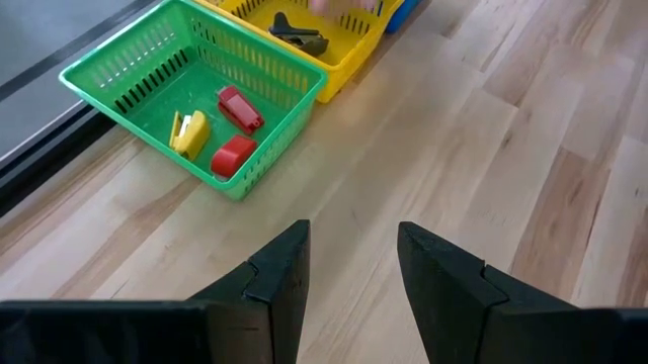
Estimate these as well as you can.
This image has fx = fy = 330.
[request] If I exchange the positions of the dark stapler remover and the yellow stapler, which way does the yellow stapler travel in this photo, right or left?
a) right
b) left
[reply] a
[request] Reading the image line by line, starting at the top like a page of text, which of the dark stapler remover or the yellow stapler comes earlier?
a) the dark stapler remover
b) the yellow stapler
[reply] a
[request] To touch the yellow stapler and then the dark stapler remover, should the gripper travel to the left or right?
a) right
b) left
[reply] a
